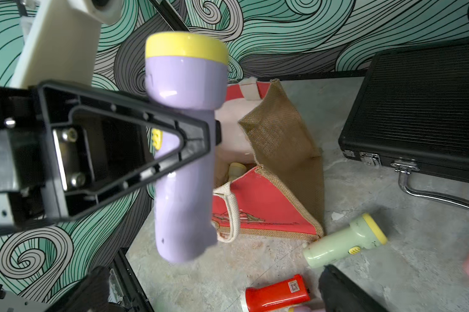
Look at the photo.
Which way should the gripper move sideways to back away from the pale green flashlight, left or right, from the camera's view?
left
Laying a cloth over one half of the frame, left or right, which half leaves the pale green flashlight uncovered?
left
